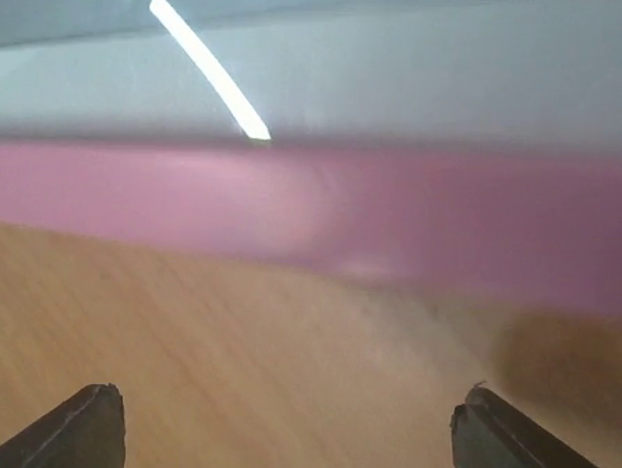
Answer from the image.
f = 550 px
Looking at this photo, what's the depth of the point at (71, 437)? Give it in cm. 7.3
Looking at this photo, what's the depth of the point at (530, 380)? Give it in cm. 10.0
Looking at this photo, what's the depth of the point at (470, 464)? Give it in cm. 8.8
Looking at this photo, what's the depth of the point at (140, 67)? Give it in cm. 11.2
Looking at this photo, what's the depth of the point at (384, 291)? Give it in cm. 10.8
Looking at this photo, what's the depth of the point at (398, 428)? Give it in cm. 11.8
